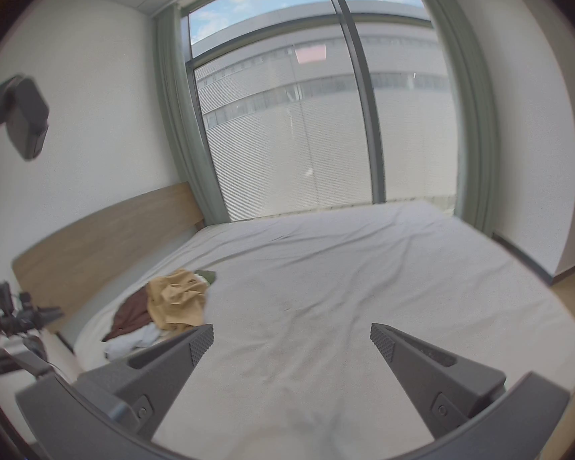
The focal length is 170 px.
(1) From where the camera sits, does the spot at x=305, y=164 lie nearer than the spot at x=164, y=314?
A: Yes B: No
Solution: B
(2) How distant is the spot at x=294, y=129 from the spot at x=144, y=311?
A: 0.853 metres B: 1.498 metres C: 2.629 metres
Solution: B
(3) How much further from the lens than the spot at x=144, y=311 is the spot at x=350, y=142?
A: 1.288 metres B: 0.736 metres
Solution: B
